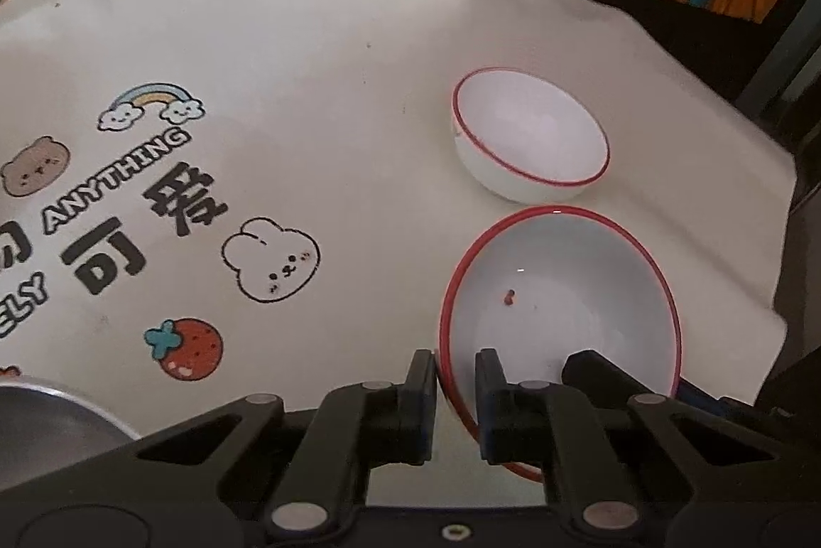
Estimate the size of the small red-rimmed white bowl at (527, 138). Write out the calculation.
True size ≈ 8.6 cm
Edges: (451, 102), (600, 176)
Apparent size = √((600 − 451)² + (176 − 102)²) = 166 px
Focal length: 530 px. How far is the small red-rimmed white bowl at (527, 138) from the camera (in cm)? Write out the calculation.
Depth = focal length × true size / apparent size = 530 × 8.6 / 166 = 27.5 cm
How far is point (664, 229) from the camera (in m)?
0.308
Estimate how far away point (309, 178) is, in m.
0.250
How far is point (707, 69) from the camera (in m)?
1.170
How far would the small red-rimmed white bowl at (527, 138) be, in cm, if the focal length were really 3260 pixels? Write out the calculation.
Depth = focal length × true size / apparent size = 3260 × 8.6 / 166 = 168.9 cm
